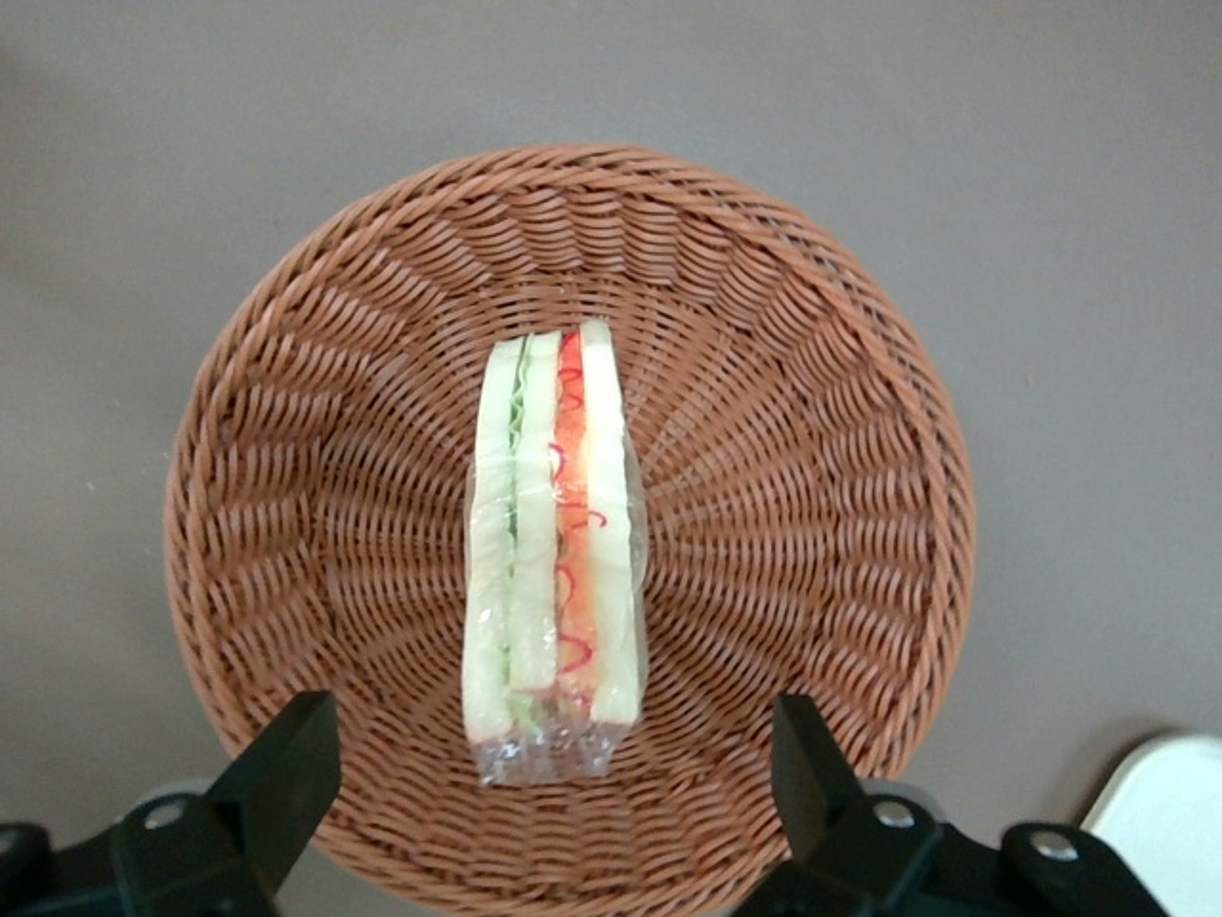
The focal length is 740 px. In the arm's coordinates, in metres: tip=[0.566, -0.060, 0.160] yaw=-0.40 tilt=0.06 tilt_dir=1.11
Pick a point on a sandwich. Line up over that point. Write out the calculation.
Sandwich: pixel (556, 554)
Going straight down, the gripper lands at: (570, 647)
Error right in the image ≈ -0.005 m
Error up in the image ≈ 0.022 m
Image right, in the arm's axes = (cos(yaw), sin(yaw)) = (cos(-0.40), sin(-0.40)) = (0.921, -0.389)
Image up, in the arm's axes = (-sin(yaw), cos(yaw)) = (0.389, 0.921)
Move = error right * image right + error up * image up = -0.005 * (0.921, -0.389) + 0.022 * (0.389, 0.921) = (0.004, 0.022) m
Goal = tip + move = (0.566, -0.060) + (0.004, 0.022) = (0.570, -0.038) m
Distance to move = sqrt(0.004^2 + 0.022^2) = 0.022 m
Lined up before the move (within 0.02 m)? 0.022 >= 0.02, so no
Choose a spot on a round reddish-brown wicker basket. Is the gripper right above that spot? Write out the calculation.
Round reddish-brown wicker basket: pixel (802, 480)
Going straight down, the gripper lands at: (570, 647)
Error right in the image ≈ 0.090 m
Error up in the image ≈ 0.031 m
Image right, in the arm's axes = (cos(yaw), sin(yaw)) = (cos(-0.40), sin(-0.40)) = (0.921, -0.389)
Image up, in the arm's axes = (-sin(yaw), cos(yaw)) = (0.389, 0.921)
Move = error right * image right + error up * image up = 0.090 * (0.921, -0.389) + 0.031 * (0.389, 0.921) = (0.095, -0.006) m
Goal = tip + move = (0.566, -0.060) + (0.095, -0.006) = (0.661, -0.066) m
Distance to move = sqrt(0.095^2 + (-0.006)^2) = 0.095 m
Lined up (within 0.02 m)? 0.095 >= 0.02, so no
